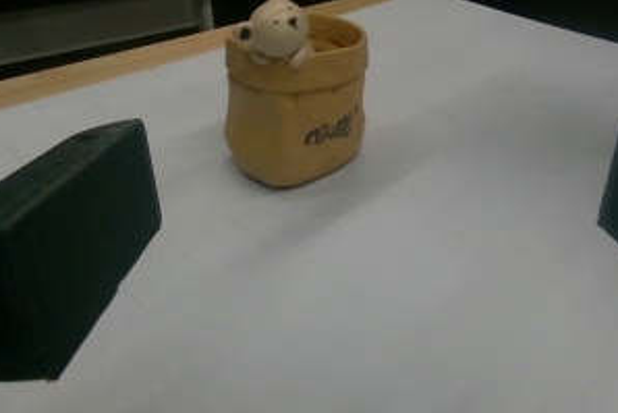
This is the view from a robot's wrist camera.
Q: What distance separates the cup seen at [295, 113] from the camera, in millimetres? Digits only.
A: 230
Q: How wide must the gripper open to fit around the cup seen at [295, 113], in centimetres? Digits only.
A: 7.4
